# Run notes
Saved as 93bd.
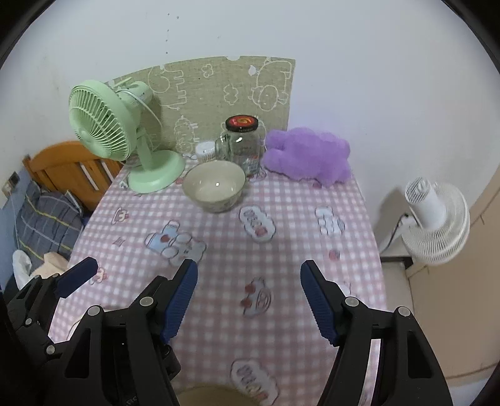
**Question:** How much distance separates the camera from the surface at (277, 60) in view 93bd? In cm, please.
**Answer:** 32.0 cm.

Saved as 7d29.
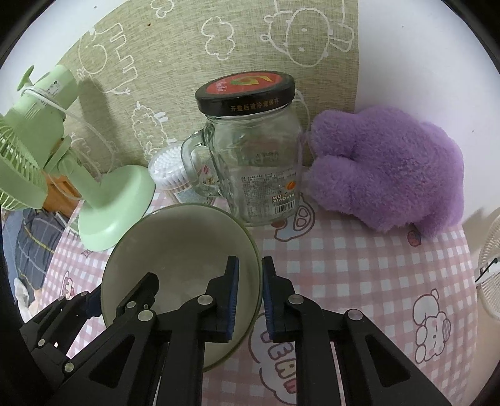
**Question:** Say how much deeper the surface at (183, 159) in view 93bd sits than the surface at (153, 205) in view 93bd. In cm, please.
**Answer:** 8.8 cm.

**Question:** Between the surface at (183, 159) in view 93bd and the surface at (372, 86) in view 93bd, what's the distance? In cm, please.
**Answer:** 54.3 cm.

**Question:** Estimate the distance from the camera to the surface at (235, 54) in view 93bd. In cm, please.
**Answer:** 31.8 cm.

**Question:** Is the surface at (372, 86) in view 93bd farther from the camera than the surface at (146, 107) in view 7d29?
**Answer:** Yes.

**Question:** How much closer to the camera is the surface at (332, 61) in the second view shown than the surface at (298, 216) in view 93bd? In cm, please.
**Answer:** 25.5 cm.

